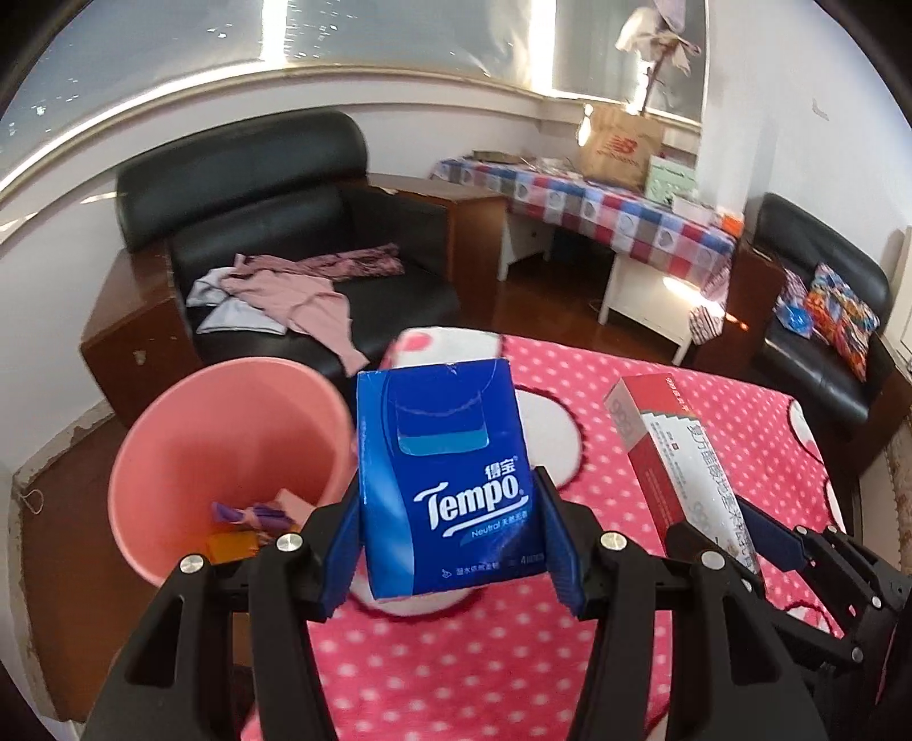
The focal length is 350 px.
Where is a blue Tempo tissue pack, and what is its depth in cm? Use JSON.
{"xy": [445, 479], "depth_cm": 9.9}
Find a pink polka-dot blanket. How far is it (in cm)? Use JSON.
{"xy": [598, 475], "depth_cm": 25.6}
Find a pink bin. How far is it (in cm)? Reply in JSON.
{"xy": [227, 445], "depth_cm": 31.9}
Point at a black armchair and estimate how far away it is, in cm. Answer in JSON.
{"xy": [297, 227], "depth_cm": 84.8}
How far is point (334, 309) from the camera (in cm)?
64.4
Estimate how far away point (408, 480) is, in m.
0.099
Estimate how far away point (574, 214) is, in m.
1.135
